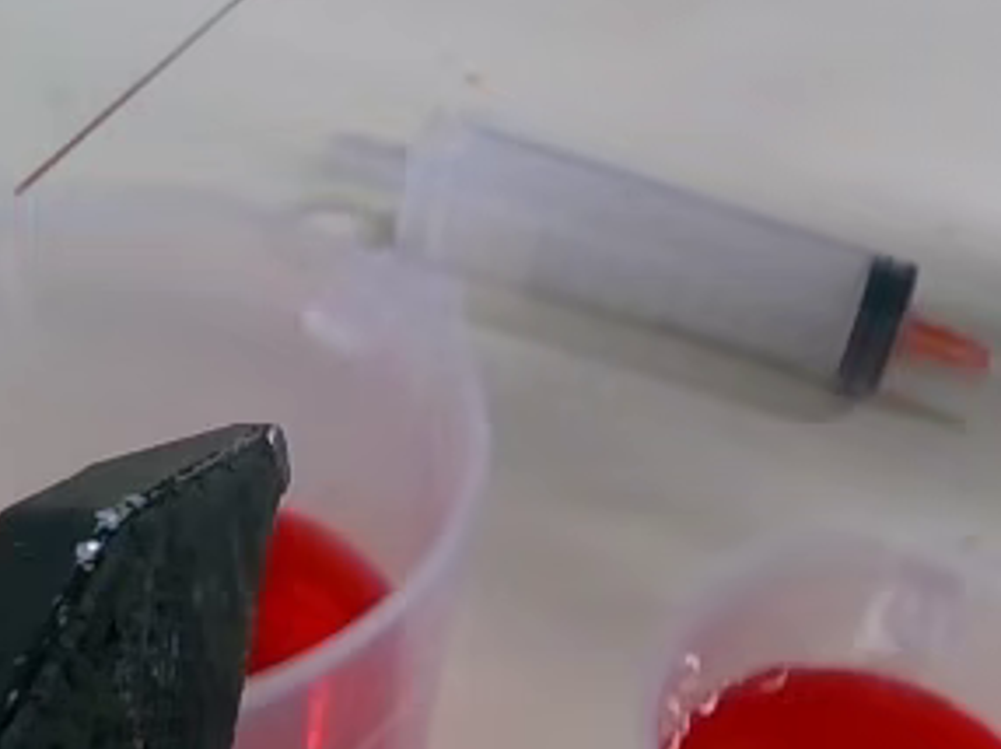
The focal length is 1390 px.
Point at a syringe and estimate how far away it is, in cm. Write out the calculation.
Pixel: (533, 218)
Endpoints: (330, 155), (987, 364)
Size in pixels = √((987 - 330)² + (364 - 155)²) = 689 px
True size ≈ 18.7 cm
Depth = focal length × true size / size in pixels = 1390 × 18.7 / 689 = 37.7 cm
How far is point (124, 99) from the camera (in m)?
0.391
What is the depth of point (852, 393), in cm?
33.8
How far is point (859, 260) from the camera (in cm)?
33.9
